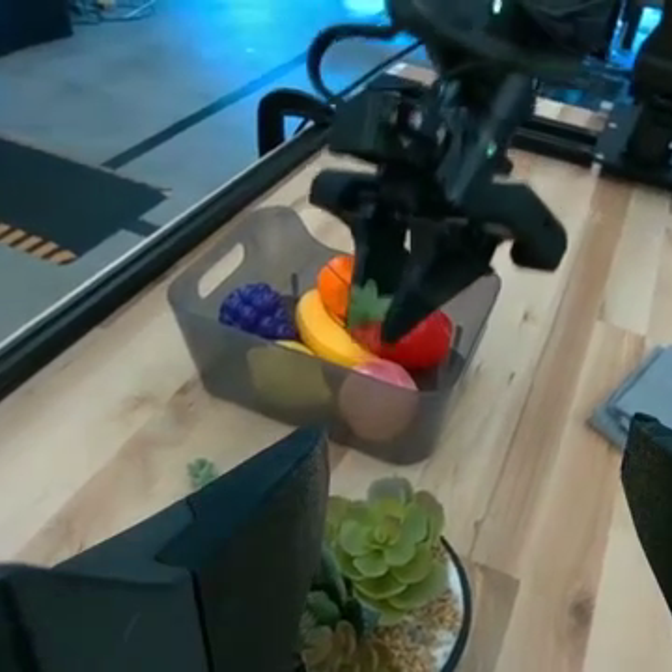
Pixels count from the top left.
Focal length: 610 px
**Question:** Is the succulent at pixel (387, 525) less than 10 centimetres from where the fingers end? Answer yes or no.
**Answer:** no

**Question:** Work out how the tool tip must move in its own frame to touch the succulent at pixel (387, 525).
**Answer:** left: 2.5 centimetres, then down: 12.3 centimetres, then forward: 14.1 centimetres

